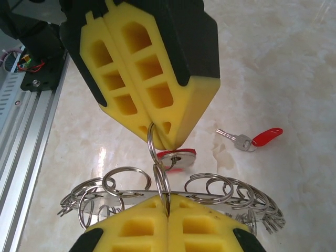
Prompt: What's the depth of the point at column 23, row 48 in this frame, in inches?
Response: About 18.3 inches.

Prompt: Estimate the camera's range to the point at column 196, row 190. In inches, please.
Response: About 10.9 inches.

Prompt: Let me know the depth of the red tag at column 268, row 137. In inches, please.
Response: About 11.5 inches.

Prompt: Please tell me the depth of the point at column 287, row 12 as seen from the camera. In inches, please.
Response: About 17.2 inches.

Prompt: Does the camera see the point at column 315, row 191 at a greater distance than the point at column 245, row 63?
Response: No.

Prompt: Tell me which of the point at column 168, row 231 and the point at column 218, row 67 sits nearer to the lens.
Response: The point at column 168, row 231.

